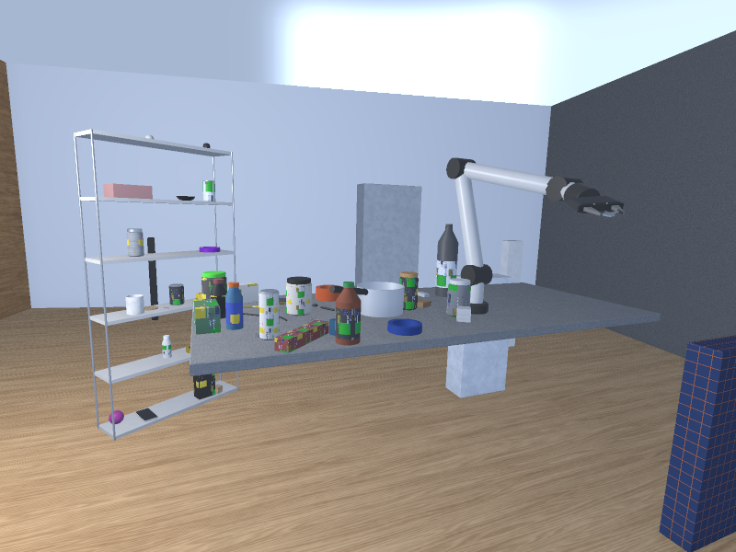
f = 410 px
So which is further, the point at (316, 419) or the pot located at (378, 299)? Answer in a sentence. The point at (316, 419) is the more distant one.
So which is further, the point at (318, 291) or the point at (240, 317)? Answer in a sentence. The point at (318, 291) is the more distant one.
So which is further, the point at (241, 467) or the block located at (464, 314)? Answer in a sentence. The point at (241, 467) is the more distant one.
So which is further, the point at (246, 298) or the point at (381, 335)? Answer in a sentence. The point at (246, 298) is the more distant one.
How far off is the jar located at (298, 295) from the pot located at (378, 299)? Answer in a sentence. My estimate is 0.27 meters.
what's the real distance the point at (316, 419) to the block located at (464, 314)
Tell me briefly. About 1.24 meters, straight-line.
